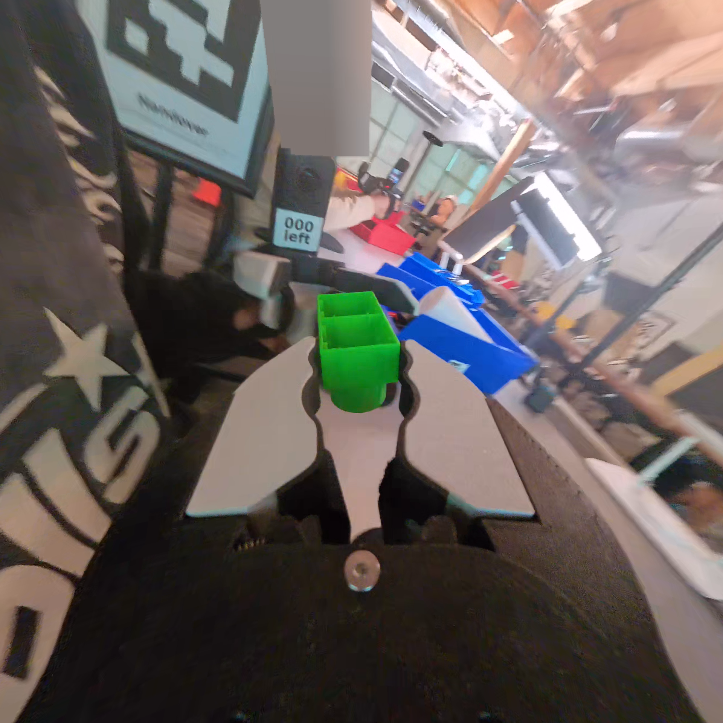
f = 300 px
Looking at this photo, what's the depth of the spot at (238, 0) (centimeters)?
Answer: 37.8 cm.
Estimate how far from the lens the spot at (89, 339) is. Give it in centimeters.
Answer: Depth: 17.8 cm.
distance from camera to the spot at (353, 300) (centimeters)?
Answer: Around 16.5 cm.
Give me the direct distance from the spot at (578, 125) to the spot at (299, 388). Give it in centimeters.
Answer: My estimate is 622.3 cm.
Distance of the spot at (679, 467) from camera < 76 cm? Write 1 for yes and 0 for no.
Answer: 0
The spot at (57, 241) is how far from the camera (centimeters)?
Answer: Approximately 16.4 cm.
